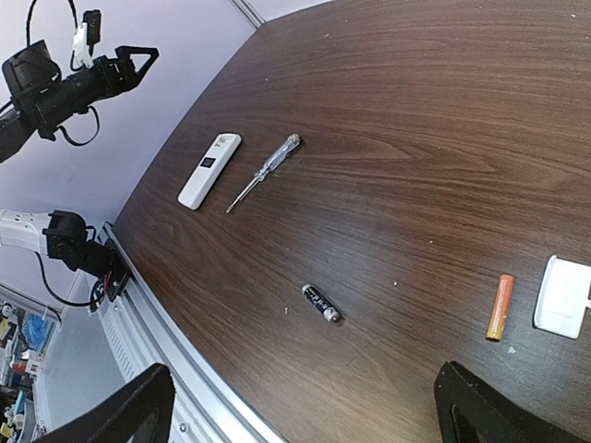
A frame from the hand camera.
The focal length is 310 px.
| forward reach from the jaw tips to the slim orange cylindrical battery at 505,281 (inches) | 3.2 |
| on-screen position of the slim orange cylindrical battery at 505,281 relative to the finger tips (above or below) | above |
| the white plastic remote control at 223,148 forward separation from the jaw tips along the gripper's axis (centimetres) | 39.9 |
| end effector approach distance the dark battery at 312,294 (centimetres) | 14.7 |
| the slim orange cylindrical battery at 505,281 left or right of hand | right |
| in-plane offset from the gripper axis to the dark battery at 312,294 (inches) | 0.3 right, 2.9 down |
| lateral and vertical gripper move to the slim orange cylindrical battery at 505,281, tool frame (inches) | 5.3 right, 0.8 down |
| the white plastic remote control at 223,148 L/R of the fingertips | left |
